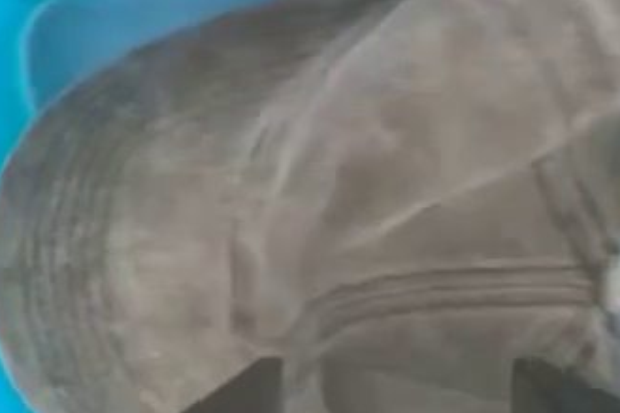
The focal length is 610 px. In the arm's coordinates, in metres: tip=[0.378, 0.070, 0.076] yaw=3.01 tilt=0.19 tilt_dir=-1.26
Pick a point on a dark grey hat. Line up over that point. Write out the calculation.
Dark grey hat: pixel (370, 259)
Where the gripper would land: (405, 359)
Offset right in the picture ≈ -0.007 m
Offset up in the picture ≈ 0.019 m
Picture right, in the arm's axes = (cos(yaw), sin(yaw)) = (cos(3.01), sin(3.01)) = (-0.991, 0.131)
Picture up, in the arm's axes = (-sin(yaw), cos(yaw)) = (-0.131, -0.991)
Move = offset right × picture right + offset up × picture up = -0.007 × (-0.991, 0.131) + 0.019 × (-0.131, -0.991) = (0.004, -0.020) m
Goal = tip + move = (0.378, 0.070) + (0.004, -0.020) = (0.382, 0.050) m
Distance to move = √(0.004² + (-0.020)²) = 0.02040 m
Lined up already (within 0.02 m)? 0.02040 ≥ 0.02, so no
